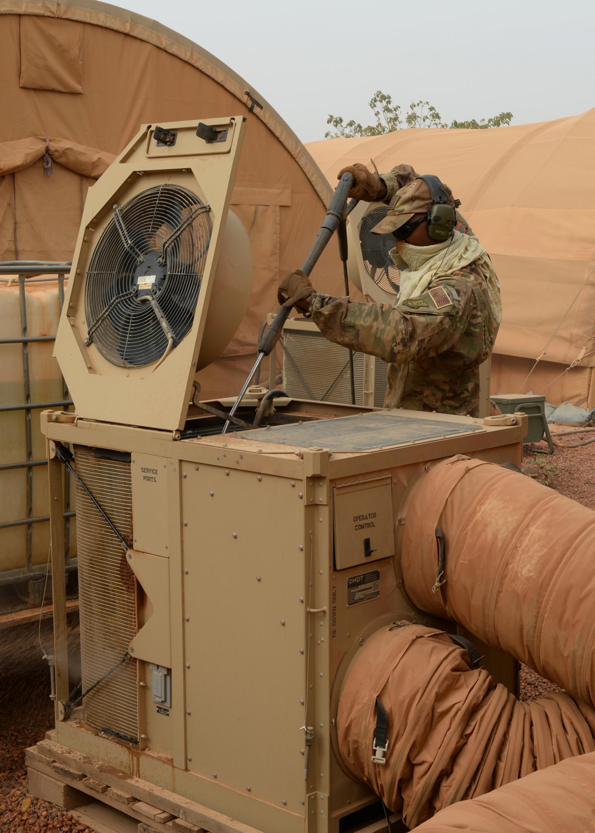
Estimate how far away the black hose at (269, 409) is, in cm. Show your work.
Endpoints: (283, 390), (252, 424)
Actual span ≈ 18.1 cm
Span in pixels = sqrt((283 - 252)^2 + (424 - 390)^2) = 46 px
Focal length ≈ 970 px
Depth = focal length * actual span / span in pixels = 970 * 18.1 / 46 = 381.7 cm
